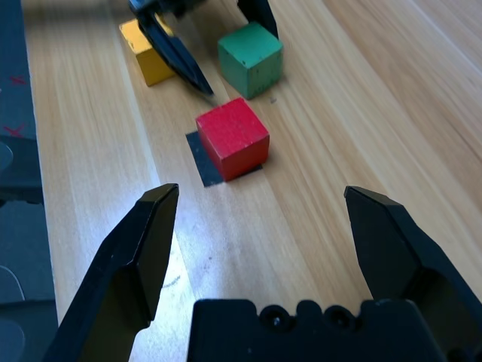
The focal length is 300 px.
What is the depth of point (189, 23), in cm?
31.8
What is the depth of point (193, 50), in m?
0.30
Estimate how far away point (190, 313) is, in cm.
19.6
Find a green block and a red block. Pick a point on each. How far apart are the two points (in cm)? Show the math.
Green block: pixel (250, 52), depth: about 24.5 cm
Red block: pixel (235, 137), depth: about 21.0 cm
Difference in the image plane: about 7.6 cm
Depth difference = 24.5 - 21.0 = 3.5 cm
Distance = sqrt(difference in the image plane^2 + depth difference^2) = sqrt(7.6^2 + 3.5^2) = 8.4 cm
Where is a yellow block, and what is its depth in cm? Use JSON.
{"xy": [154, 69], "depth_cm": 26.8}
